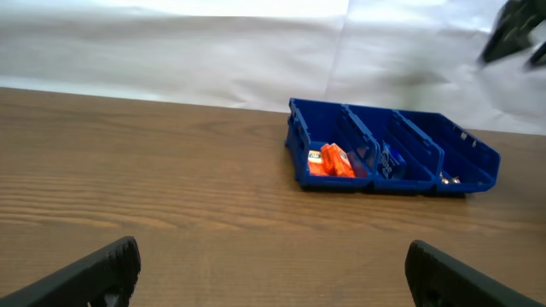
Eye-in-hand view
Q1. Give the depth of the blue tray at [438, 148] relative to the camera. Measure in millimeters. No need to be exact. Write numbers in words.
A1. three hundred eighty-eight millimetres

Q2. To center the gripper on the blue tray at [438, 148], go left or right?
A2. right

